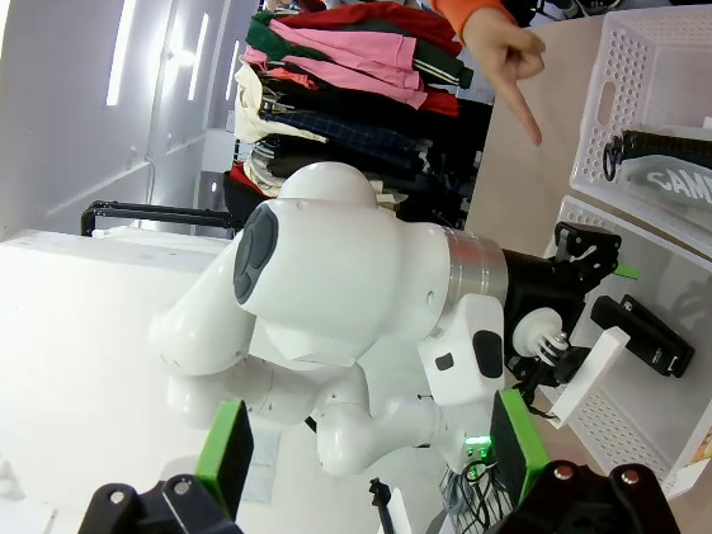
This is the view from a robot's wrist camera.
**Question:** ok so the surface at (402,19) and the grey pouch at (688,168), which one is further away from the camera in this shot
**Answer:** surface at (402,19)

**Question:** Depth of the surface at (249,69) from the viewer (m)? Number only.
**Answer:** 1.72

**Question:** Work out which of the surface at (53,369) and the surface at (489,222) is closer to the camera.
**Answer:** surface at (489,222)

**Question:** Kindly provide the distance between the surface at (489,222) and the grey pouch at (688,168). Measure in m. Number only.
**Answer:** 0.54

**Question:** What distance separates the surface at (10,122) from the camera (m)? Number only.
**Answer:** 1.73

